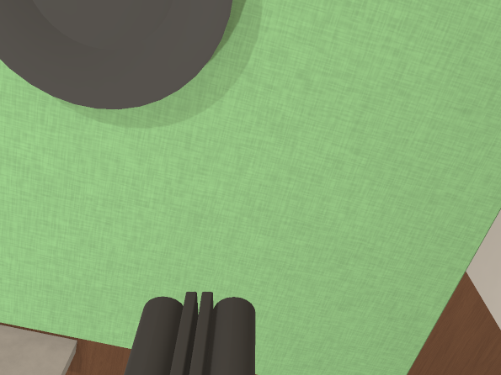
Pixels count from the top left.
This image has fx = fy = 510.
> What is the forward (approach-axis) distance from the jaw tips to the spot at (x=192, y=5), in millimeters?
255
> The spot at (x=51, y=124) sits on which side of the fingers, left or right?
left
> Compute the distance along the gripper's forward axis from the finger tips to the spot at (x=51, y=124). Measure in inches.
10
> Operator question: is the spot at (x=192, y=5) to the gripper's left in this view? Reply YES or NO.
YES.
